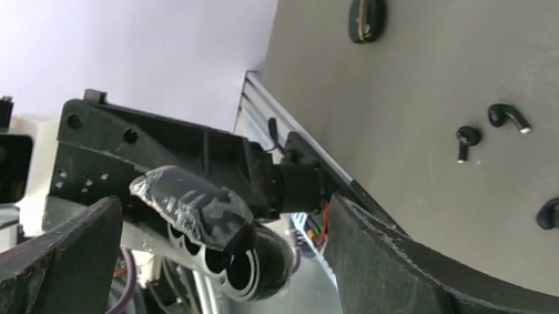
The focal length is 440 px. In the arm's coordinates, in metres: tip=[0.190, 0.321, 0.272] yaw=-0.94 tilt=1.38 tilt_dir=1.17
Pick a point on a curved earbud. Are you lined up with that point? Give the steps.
Curved earbud: at (500, 113)
Where the gripper would land if it went straight down: (225, 206)
Gap right in the image: about -0.078 m (measured parallel to the ground, though from here the point appears right of the landing spot)
Gap up in the image: about 0.069 m
Image right, in the arm's axes = (cos(yaw), sin(yaw)) = (cos(-0.94), sin(-0.94)) = (0.590, -0.808)
Image up, in the arm's axes = (-sin(yaw), cos(yaw)) = (0.808, 0.590)
Move = gap right * image right + gap up * image up = -0.078 * (0.590, -0.808) + 0.069 * (0.808, 0.590) = (0.010, 0.104) m
Goal = tip + move = (0.190, 0.321) + (0.010, 0.104) = (0.200, 0.425) m
Length of the move = sqrt(0.010^2 + 0.104^2) = 0.104 m
Lined up (within 0.02 m)? 0.104 >= 0.02, so no
